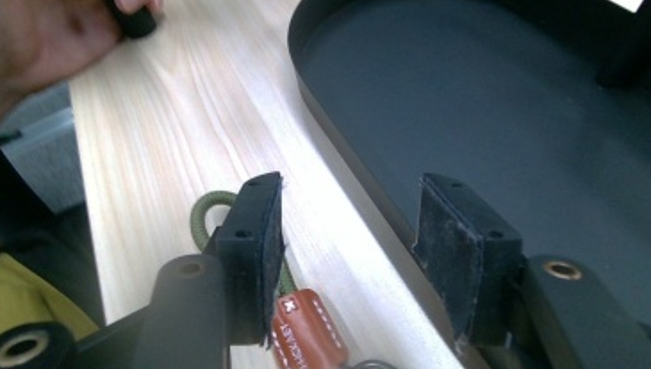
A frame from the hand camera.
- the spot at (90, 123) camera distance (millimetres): 242
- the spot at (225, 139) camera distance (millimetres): 221
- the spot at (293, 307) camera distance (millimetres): 151
